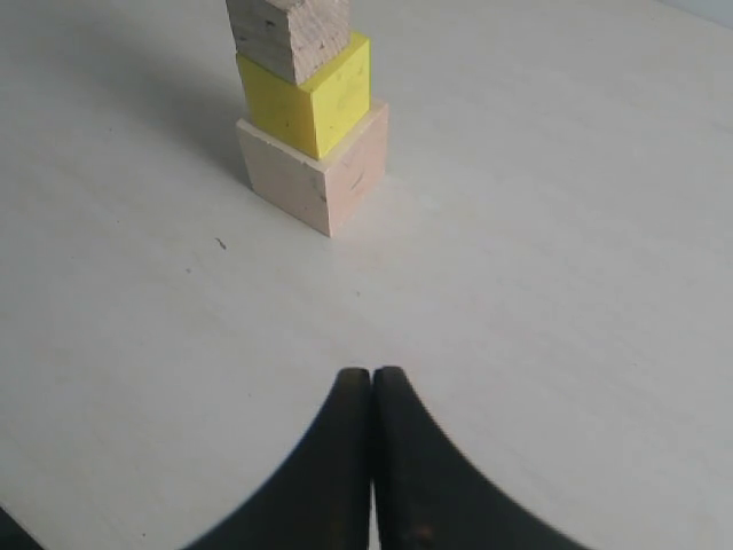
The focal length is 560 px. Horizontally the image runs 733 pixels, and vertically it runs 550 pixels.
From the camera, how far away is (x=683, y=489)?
346mm

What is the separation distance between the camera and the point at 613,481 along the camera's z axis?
1.143 feet

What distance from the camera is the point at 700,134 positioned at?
49.9 cm

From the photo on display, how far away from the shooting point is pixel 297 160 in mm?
384

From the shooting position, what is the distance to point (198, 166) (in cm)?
48.1

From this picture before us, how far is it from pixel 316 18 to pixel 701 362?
336 millimetres

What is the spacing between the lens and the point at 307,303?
41.4 centimetres

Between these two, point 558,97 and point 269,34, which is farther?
point 558,97

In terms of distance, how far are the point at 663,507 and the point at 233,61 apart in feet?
1.638

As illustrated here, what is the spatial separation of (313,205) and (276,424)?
156 mm

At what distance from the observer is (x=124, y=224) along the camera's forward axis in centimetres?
45.1

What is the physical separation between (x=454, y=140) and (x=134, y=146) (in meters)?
0.278

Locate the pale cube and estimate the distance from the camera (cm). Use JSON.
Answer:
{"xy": [315, 172], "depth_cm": 38.1}

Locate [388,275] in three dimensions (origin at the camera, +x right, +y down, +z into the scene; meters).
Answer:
(0.018, 0.017, 0.426)

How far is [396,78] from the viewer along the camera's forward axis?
535 millimetres

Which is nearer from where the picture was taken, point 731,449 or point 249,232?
point 731,449

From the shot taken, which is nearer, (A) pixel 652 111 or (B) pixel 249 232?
(B) pixel 249 232

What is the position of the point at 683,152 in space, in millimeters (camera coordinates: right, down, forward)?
(272, -86, 488)
